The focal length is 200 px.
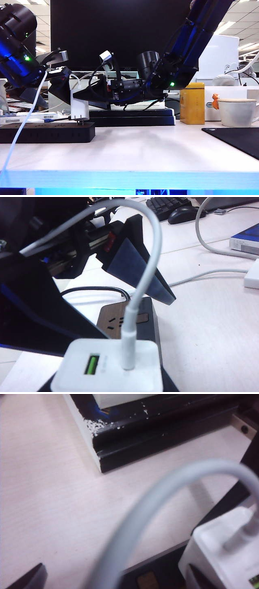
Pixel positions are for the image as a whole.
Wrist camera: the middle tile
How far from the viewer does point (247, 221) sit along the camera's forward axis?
1.526 feet

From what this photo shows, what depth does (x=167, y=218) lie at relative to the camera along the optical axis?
670 mm

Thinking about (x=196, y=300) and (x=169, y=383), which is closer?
(x=169, y=383)

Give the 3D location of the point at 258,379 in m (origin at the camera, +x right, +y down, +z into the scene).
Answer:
(0.110, 0.073, 0.167)

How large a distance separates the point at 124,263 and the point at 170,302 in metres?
0.057

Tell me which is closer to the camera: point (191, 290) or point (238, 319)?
point (238, 319)

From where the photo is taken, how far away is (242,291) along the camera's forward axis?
265 millimetres

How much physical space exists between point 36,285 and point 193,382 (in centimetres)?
15.9

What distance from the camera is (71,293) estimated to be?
1.317 feet

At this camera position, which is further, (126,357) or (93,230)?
(93,230)

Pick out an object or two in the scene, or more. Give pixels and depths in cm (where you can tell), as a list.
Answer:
- keyboard (170, 202): 71.1 cm
- brown-faced socket (123, 319)
- charger (114, 359): 8.8 cm
- mouse (186, 215): 58.1 cm

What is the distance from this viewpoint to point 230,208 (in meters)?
0.581

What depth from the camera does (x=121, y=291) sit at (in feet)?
1.048

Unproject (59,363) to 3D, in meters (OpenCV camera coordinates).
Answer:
(-0.088, 0.086, 0.248)

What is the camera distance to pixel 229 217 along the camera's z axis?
20.46 inches

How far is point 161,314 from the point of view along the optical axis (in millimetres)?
271

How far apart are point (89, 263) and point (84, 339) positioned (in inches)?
17.68

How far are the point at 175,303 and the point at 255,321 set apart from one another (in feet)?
0.324
